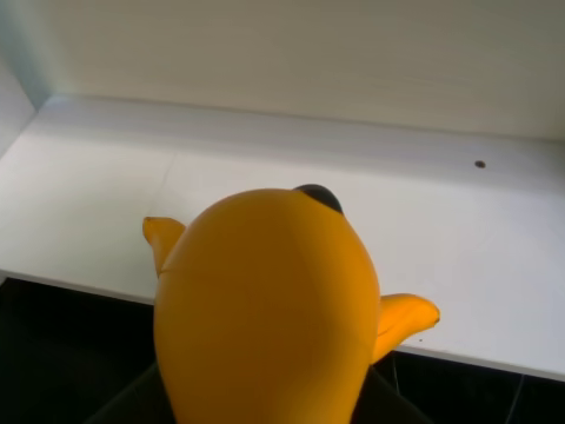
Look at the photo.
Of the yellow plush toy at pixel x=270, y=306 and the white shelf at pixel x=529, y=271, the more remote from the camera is the white shelf.
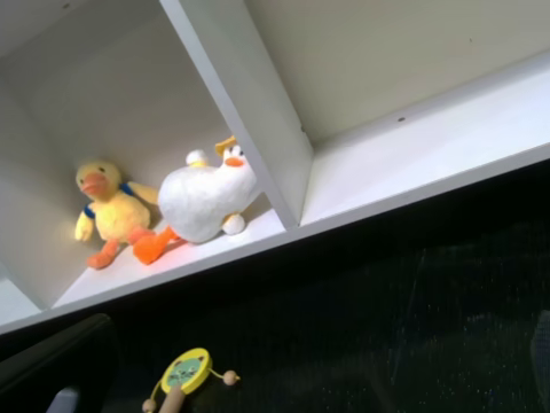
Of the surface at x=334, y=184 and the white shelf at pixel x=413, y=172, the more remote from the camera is the surface at x=334, y=184.
